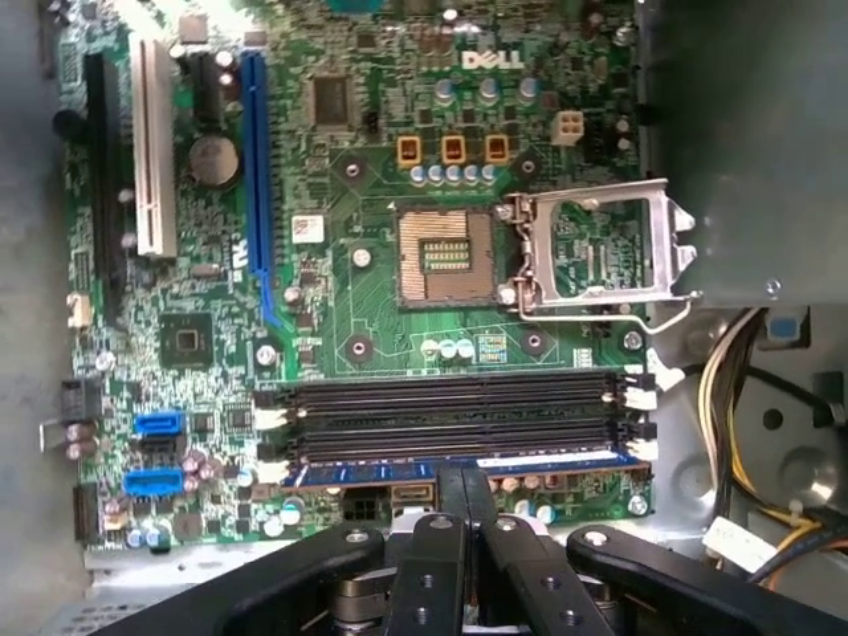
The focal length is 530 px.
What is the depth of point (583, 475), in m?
0.226
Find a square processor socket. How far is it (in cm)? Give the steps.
Pixel: (451, 252)
Endpoints: (446, 208), (446, 306)
Apparent size = 306 - 208 = 98 px
Actual size ≈ 4.1 cm
Distance from the camera = focal length × actual size / apparent size = 530 × 4.1 / 98 = 22.2 cm
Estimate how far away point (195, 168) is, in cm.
21.2
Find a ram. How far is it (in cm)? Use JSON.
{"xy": [372, 469], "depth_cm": 20.4}
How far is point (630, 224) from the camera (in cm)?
22.6
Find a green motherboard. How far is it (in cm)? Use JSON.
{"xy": [358, 331], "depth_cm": 22.2}
